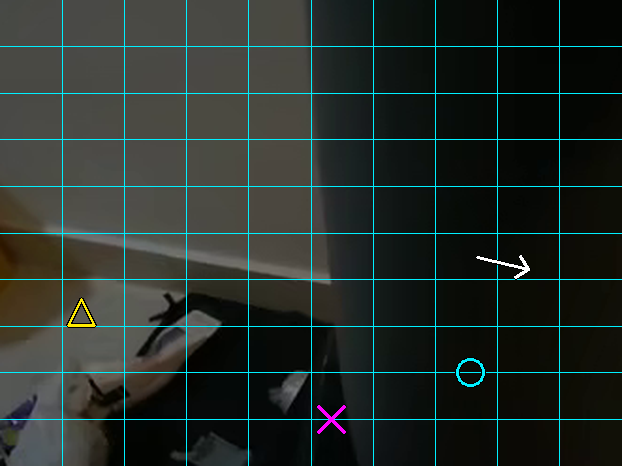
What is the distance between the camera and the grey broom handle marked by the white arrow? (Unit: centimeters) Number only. 5.2
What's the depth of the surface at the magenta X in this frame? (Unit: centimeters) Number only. 7.2
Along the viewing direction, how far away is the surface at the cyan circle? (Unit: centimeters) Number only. 5.9
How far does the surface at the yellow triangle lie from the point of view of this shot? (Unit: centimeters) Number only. 105.1
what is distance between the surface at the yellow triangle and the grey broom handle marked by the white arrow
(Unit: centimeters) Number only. 105.2
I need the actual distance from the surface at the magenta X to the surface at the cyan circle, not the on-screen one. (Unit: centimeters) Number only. 1.8
